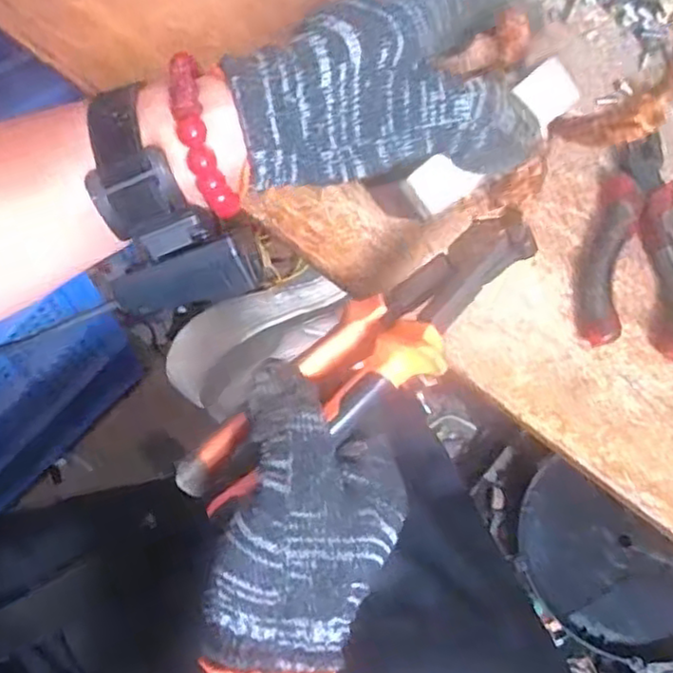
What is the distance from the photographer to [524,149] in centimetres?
27.7

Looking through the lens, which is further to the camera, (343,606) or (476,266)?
(476,266)

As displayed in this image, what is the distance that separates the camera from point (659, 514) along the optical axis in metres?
0.32

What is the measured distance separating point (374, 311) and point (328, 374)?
37 mm

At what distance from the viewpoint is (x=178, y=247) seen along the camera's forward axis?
0.31m

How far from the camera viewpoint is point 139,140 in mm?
273

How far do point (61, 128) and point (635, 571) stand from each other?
3.241ft

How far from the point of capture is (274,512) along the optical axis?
254 mm

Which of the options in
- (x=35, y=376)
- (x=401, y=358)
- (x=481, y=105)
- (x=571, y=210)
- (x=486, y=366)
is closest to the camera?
(x=481, y=105)

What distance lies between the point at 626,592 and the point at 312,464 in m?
0.89

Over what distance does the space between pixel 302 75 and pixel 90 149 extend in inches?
3.64

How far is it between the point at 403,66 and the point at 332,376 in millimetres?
137

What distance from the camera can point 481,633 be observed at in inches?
14.38

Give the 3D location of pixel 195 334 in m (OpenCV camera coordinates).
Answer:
(-0.105, -0.001, 0.488)

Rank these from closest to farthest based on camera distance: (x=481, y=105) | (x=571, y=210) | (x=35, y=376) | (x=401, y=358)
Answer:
(x=481, y=105)
(x=401, y=358)
(x=571, y=210)
(x=35, y=376)

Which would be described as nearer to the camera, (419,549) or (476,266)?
(476,266)

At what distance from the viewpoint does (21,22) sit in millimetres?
395

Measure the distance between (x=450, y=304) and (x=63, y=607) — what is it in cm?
28.5

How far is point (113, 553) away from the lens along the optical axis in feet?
1.34

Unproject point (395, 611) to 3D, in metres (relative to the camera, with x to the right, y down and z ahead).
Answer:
(0.033, 0.155, 0.371)

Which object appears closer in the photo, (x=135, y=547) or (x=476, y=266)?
(x=476, y=266)

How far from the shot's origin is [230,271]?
31.6 centimetres

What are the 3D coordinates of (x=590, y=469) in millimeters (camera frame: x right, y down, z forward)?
(123, 65, 331)
